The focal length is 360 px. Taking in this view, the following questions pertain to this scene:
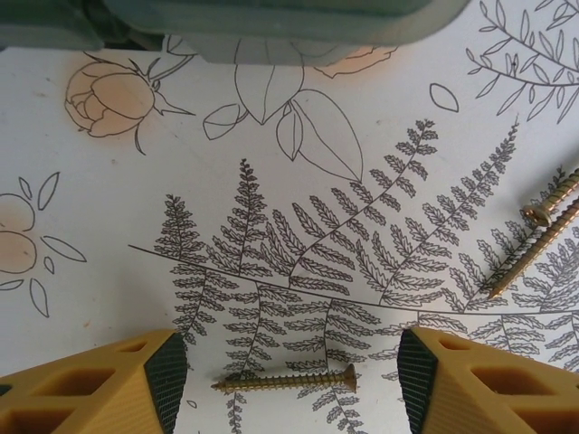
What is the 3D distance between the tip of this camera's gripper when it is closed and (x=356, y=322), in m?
0.019

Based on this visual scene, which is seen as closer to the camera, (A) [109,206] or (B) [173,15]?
(B) [173,15]

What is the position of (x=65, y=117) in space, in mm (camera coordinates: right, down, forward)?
(-50, -22, 79)

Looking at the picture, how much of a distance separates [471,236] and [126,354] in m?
0.088

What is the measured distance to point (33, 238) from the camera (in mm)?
85

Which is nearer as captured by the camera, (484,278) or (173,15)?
(173,15)

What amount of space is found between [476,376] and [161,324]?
0.242ft

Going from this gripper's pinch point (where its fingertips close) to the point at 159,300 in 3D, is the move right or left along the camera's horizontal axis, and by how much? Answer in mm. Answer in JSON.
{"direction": "left", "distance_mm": 34}

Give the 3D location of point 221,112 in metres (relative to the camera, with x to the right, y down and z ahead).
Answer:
(-0.016, -0.024, 0.082)

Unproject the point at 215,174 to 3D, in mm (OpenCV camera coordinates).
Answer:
(-18, -10, 85)

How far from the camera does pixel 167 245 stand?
8.8 centimetres

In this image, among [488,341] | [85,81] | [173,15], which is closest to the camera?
[173,15]

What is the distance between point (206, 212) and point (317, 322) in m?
0.041

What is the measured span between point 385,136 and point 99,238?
74 mm

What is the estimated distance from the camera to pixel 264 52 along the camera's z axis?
6.7 cm

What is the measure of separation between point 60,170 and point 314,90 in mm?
62

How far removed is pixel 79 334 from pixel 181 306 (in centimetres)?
2.7

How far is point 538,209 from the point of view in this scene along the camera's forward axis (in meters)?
0.091

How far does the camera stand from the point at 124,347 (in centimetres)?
7.9

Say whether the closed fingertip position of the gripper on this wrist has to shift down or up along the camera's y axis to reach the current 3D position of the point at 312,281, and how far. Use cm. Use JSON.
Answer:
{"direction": "up", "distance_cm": 1.7}

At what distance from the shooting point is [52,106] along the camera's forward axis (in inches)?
3.09

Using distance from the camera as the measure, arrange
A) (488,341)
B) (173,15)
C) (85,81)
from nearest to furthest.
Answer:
1. (173,15)
2. (85,81)
3. (488,341)

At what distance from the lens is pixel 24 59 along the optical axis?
0.249 ft

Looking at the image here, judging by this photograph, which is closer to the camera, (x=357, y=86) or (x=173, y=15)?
(x=173, y=15)

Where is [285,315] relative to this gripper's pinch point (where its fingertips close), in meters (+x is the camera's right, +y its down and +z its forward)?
(-0.002, -0.008, 0.001)

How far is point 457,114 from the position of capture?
8.6cm

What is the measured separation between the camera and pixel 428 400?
77 mm
